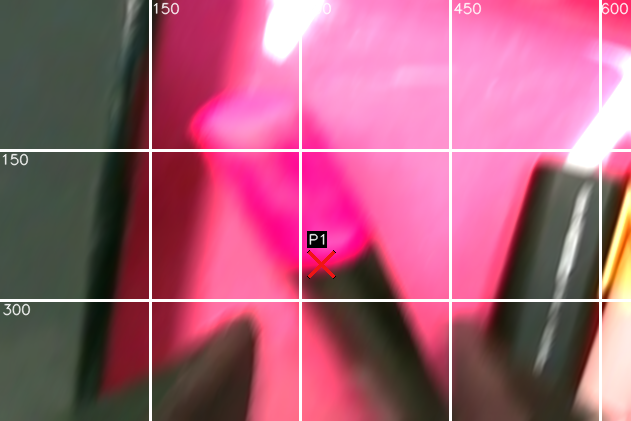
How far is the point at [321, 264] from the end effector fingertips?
16 mm, roughly.
